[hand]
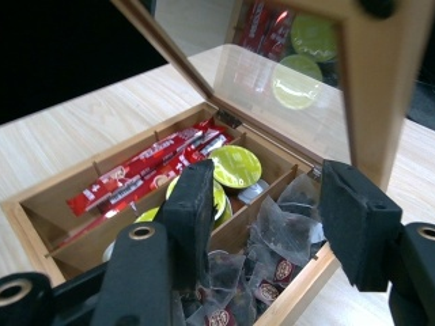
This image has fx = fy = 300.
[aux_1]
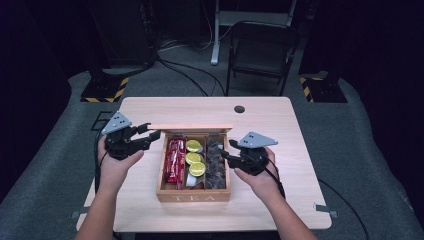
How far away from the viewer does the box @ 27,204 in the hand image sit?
approx. 26 cm
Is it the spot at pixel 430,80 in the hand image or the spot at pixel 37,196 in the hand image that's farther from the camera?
the spot at pixel 430,80 in the hand image
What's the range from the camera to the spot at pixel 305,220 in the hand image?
approx. 25 cm
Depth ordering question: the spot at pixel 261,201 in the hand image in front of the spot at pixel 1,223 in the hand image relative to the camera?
yep
